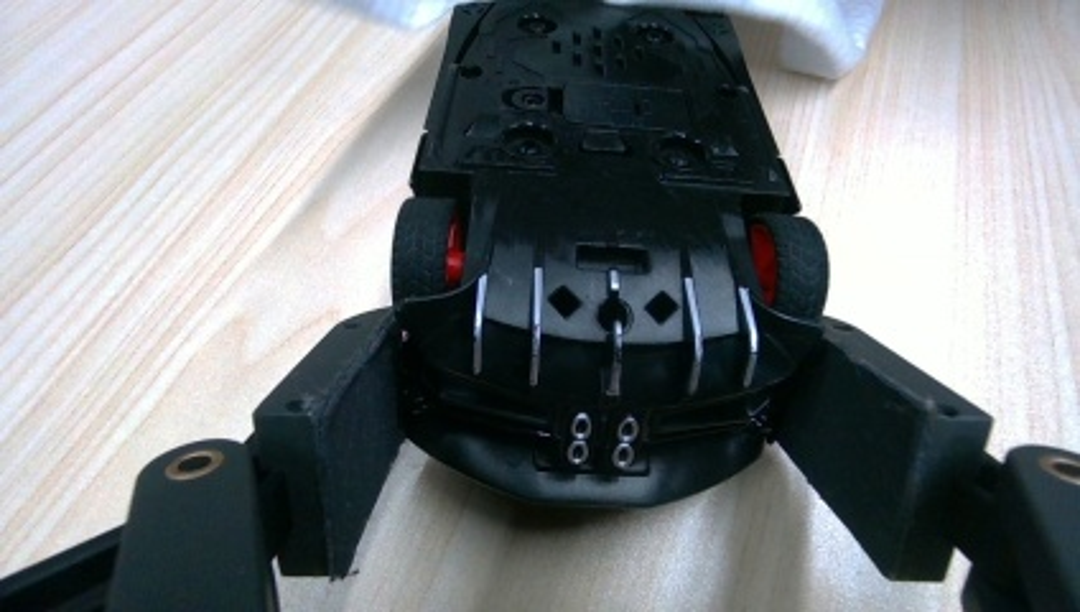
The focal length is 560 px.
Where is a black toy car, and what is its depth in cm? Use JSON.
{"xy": [610, 274], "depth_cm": 7.3}
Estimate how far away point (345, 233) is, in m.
0.143
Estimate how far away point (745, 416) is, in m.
0.083
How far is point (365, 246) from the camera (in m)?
0.140
